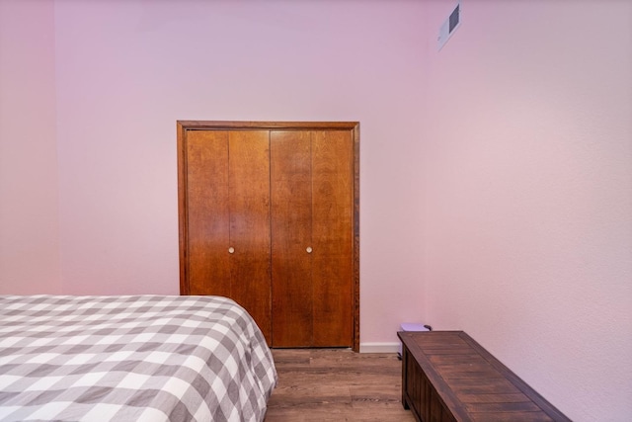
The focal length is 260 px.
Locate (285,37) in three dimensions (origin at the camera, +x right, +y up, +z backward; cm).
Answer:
(-27, 153, -231)

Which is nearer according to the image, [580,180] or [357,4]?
[580,180]

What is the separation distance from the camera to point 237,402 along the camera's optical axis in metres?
1.06

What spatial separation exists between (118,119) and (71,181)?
2.31 feet

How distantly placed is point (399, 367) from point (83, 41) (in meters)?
3.86

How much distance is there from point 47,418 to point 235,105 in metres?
2.21

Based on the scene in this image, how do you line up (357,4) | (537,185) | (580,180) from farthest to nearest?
(357,4)
(537,185)
(580,180)

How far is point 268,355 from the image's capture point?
1.54 meters

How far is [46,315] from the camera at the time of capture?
52.1 inches

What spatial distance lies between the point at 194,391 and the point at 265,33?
2.59m

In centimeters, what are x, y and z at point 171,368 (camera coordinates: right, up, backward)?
(-49, -53, -89)

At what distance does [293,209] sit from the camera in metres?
2.36

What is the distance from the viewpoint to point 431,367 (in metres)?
1.33

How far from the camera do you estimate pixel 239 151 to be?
2.33 metres

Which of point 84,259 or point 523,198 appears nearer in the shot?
point 523,198

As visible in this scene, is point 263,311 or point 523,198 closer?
point 523,198

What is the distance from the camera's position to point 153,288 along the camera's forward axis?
2.37m

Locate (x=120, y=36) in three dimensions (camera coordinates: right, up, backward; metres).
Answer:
(-1.70, 1.52, -2.27)

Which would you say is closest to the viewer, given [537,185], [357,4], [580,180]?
[580,180]

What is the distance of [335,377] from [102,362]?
158 cm

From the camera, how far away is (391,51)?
2.31 meters

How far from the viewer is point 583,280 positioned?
3.21ft

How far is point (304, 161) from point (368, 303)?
141 centimetres
